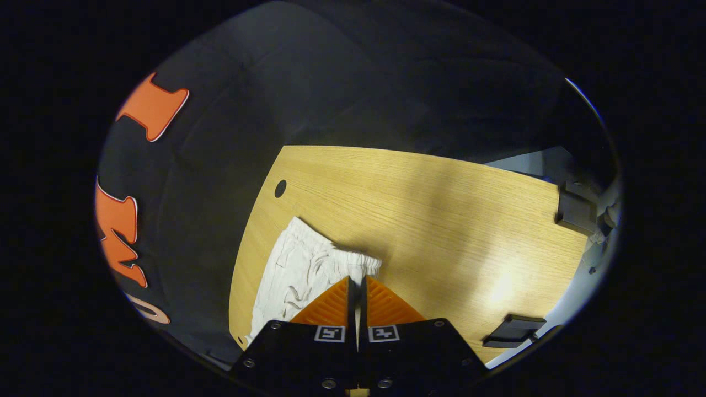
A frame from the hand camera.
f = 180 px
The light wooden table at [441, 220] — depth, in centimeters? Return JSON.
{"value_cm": 20.3}
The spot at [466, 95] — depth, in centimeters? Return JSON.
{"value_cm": 46.5}
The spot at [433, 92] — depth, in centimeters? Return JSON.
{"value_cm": 50.2}
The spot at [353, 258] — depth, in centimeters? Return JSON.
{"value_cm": 16.3}
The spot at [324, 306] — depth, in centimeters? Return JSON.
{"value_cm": 9.2}
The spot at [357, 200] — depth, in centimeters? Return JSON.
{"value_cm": 28.9}
